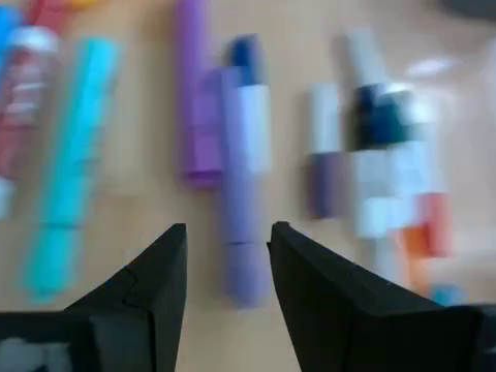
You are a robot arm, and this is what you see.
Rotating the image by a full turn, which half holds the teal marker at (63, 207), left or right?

left

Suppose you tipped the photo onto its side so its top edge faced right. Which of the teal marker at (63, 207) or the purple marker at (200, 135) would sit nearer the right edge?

the purple marker

